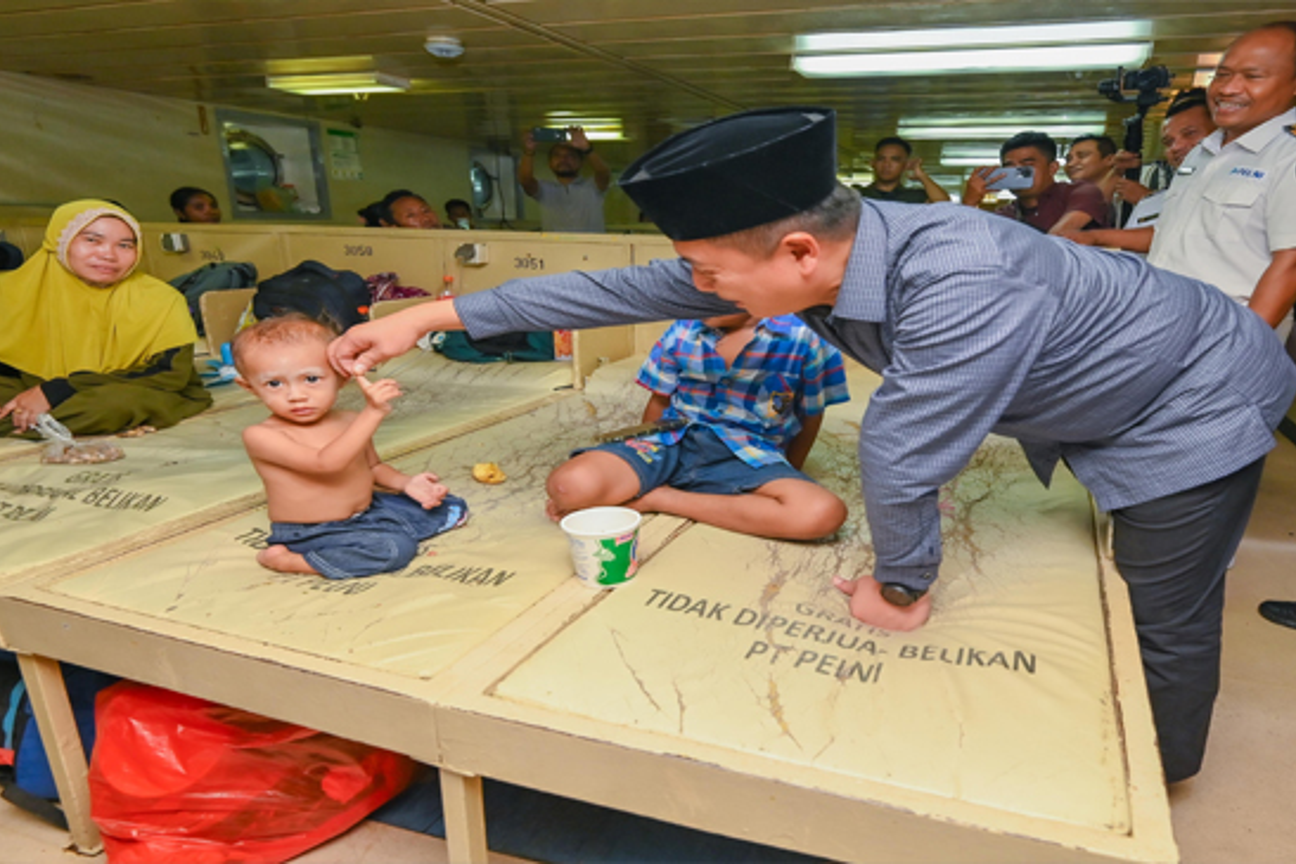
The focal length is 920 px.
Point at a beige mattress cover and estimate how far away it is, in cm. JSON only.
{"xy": [863, 680], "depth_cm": 108.2}
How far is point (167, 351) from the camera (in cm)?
209.6
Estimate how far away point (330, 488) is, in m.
1.374
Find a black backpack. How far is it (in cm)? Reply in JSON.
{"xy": [316, 294], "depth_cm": 251.1}
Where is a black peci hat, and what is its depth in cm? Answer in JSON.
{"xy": [735, 171], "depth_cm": 97.4}
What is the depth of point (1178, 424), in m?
1.193
